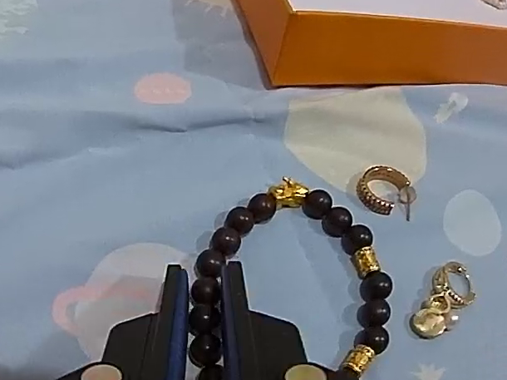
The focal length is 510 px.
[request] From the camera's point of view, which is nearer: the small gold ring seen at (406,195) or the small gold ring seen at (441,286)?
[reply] the small gold ring seen at (441,286)
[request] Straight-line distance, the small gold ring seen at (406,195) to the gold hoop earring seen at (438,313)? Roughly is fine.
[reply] around 4 centimetres
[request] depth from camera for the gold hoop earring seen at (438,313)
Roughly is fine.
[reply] around 13 centimetres
